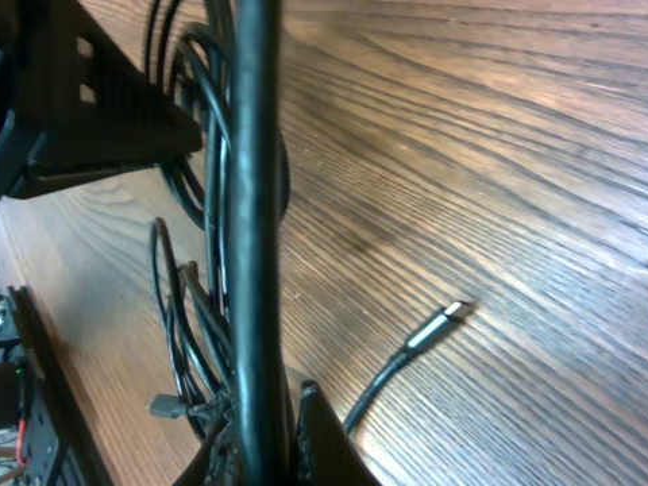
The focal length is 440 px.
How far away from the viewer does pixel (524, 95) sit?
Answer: approx. 6.7 in
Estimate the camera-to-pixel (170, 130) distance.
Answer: approx. 7.2 in
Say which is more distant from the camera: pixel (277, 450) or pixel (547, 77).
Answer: pixel (547, 77)
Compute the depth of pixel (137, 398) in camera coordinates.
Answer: approx. 12.7 in
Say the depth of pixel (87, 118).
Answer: approx. 5.4 in
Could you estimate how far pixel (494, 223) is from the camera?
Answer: approx. 6.8 in
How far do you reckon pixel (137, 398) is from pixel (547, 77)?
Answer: approx. 12.9 in
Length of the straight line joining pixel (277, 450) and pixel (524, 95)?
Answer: approx. 6.3 in
